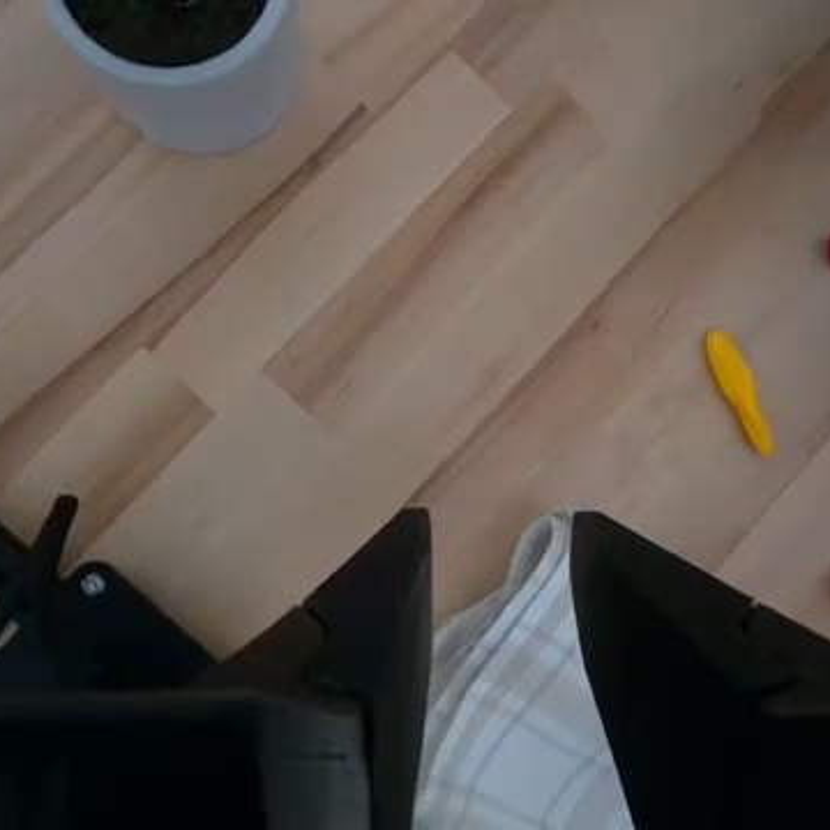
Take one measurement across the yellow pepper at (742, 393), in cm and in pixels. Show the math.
Real size ≈ 6.8 cm
Opposite edges: (712, 333), (772, 453)
Apparent size = √((772 - 712)² + (453 - 333)²) = 134 px
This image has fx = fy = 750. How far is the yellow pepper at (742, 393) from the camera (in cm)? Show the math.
Distance = focal length · real size / apparent size = 750 · 6.8 / 134 = 38.1 cm
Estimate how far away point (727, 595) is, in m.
0.077
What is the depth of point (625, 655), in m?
0.084
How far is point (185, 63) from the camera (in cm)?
27.8
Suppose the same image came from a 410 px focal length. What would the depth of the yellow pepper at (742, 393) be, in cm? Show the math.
Distance = focal length · real size / apparent size = 410 · 6.8 / 134 = 20.8 cm
